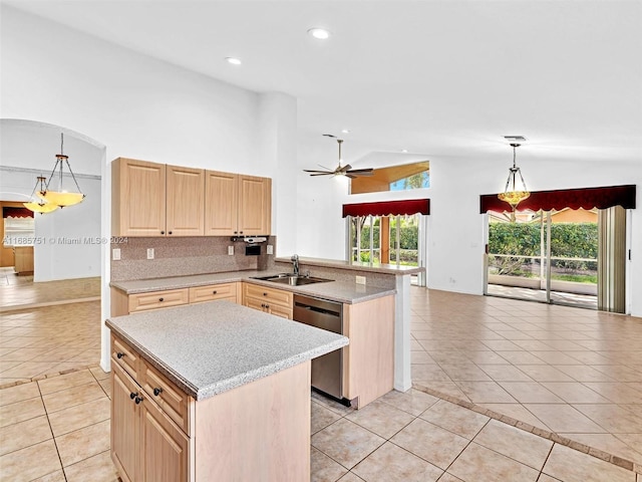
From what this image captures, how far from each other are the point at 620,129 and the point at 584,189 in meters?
2.94

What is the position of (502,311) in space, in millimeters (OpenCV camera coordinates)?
(3218, 1257, 6129)

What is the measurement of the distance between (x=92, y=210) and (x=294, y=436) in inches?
348

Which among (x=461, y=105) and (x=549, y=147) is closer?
(x=461, y=105)

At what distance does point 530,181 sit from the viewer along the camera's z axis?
6805mm

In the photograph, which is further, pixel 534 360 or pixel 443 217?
pixel 443 217

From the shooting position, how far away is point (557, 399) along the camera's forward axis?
2.99 metres

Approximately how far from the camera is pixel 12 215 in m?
10.2

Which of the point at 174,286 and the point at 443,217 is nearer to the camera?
the point at 174,286

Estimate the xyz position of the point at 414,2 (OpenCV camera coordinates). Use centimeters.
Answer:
(59, -149, 216)

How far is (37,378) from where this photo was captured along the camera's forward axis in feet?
10.9

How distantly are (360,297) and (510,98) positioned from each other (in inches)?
95.9

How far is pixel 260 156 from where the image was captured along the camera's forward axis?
4.75 metres

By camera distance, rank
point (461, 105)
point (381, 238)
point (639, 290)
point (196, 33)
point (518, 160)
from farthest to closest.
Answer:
point (381, 238), point (518, 160), point (639, 290), point (461, 105), point (196, 33)

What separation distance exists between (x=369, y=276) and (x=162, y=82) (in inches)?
124

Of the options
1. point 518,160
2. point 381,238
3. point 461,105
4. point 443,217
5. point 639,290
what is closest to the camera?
point 461,105

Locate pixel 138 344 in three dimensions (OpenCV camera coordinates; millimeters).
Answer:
(-831, 474, 1573)

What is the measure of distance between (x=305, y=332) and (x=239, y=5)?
7.94 ft

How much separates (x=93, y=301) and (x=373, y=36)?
275 inches

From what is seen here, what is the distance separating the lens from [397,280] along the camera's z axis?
10.1 feet

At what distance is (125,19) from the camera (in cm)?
301

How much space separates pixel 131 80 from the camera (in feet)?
12.0

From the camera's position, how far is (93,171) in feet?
24.7
